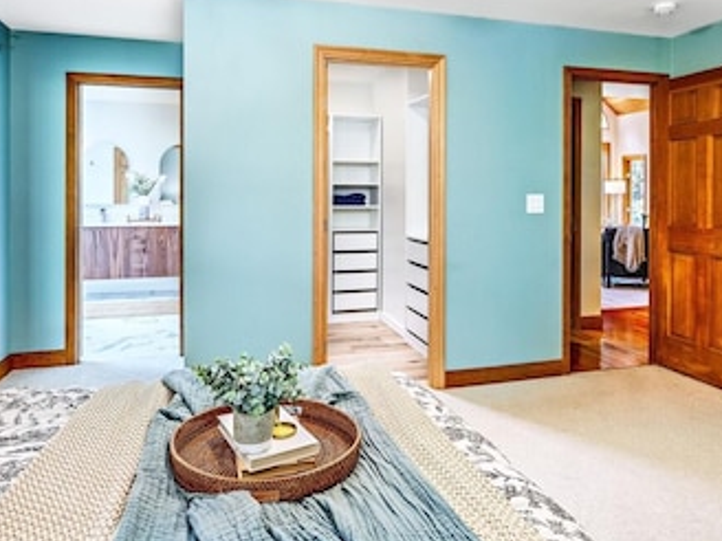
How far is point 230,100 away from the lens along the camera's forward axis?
10.8ft

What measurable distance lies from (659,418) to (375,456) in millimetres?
2492

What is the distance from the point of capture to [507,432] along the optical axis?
3138mm

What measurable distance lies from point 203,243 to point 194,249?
0.06 metres

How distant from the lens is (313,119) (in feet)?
11.3

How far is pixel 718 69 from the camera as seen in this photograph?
351 centimetres

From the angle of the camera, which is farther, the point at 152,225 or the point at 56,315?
the point at 152,225

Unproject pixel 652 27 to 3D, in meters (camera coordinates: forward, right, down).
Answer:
(3.79, 2.02, -1.68)

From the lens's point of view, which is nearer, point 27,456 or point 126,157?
point 27,456

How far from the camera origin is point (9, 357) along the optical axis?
4295 mm

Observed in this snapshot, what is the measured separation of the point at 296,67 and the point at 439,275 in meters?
1.57

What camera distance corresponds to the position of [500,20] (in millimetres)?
3687

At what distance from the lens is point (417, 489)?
125 centimetres

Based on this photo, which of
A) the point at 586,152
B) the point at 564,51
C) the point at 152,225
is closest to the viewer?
the point at 564,51

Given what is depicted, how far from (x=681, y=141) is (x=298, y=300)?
9.32 feet

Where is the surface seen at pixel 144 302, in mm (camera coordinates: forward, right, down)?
(7016, -2505, 327)

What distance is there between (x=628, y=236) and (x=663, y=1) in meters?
4.90

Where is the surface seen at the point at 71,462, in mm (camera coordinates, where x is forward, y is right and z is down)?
(1422, -655, 428)

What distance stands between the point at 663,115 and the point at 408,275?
239 cm

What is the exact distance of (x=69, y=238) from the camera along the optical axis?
4.30 meters

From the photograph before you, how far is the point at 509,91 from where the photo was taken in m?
3.76

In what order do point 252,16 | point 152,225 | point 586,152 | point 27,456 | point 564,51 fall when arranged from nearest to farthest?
point 27,456
point 252,16
point 564,51
point 586,152
point 152,225

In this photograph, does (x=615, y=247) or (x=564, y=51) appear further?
(x=615, y=247)
